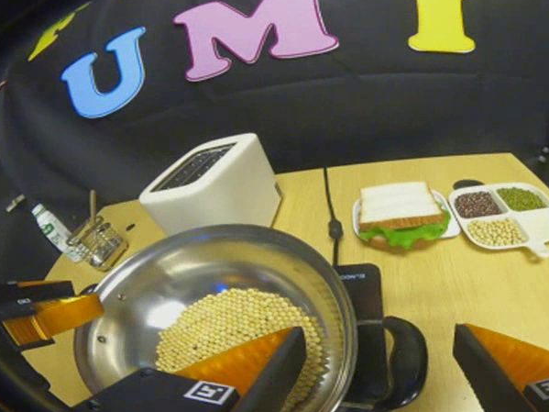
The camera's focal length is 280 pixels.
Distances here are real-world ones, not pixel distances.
From the spot at <226, 313> to the spot at <503, 223> it is 32.5 cm.
The spot at <409, 53> is at a depth of 45.9 cm.
From the camera's viewpoint, the farther of the spot at <503, 223> and the spot at <226, 313> is the spot at <503, 223>.
The distance from the camera to the spot at <150, 292> is 23.8 cm.
The camera is separated from the spot at <233, 203> by 33.8 cm.
Taking the spot at <212, 331> as the reference, the spot at <448, 259> is farther away by 5.3 cm.
Going straight from the spot at <212, 331> to the spot at <233, 203> covers 18.3 cm.
